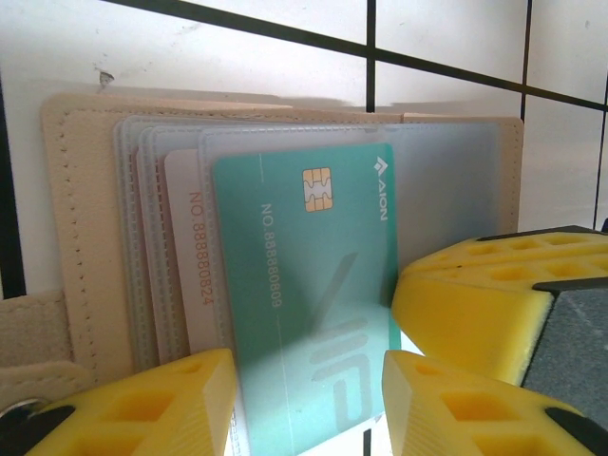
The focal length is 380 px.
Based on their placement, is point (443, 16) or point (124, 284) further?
point (443, 16)

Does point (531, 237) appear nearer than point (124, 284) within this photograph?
No

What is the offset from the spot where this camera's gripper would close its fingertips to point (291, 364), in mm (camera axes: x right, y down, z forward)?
(-4, 3, 9)

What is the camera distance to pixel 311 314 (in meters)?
0.104

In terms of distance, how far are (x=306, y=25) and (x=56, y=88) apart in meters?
0.067

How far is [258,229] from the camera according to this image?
0.093 meters

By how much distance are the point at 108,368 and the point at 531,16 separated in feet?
0.718

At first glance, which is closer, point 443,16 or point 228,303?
point 228,303

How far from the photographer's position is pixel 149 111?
8.7 centimetres

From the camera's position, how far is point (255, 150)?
91 mm

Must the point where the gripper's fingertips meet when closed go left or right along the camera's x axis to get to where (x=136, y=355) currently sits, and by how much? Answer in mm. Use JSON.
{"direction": "left", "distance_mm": 41}

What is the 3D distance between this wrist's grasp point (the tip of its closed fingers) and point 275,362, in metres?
0.011

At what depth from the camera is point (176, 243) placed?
0.281 feet

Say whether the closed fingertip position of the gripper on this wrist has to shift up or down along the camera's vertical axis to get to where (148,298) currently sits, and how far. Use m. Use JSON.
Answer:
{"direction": "up", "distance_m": 0.018}

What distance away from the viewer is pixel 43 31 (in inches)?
2.94

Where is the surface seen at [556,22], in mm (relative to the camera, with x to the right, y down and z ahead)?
(127, -104, 186)

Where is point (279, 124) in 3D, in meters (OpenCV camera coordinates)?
(-0.006, -0.027, 0.096)

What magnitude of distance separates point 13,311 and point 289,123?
0.075 m

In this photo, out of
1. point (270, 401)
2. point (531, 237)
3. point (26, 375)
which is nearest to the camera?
point (26, 375)

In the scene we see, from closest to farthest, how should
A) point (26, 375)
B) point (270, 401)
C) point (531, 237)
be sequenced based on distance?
point (26, 375)
point (270, 401)
point (531, 237)

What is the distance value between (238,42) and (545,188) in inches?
7.11

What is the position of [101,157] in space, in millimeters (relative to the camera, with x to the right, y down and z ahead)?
(-44, -16, 82)

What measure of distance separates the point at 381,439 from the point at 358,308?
0.069 m

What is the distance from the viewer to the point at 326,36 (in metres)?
0.112

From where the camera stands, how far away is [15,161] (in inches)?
2.92

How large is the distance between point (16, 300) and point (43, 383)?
1.9 cm

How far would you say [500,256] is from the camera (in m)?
0.109
